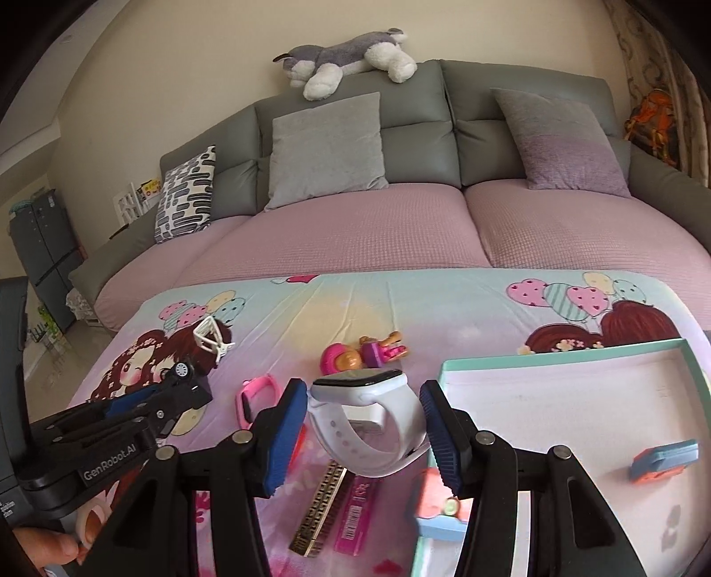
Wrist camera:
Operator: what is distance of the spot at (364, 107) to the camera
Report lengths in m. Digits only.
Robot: 0.719
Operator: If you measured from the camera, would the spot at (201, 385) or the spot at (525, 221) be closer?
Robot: spot at (201, 385)
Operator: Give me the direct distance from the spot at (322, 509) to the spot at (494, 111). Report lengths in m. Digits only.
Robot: 1.094
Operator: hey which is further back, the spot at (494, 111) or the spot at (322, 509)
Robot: spot at (494, 111)
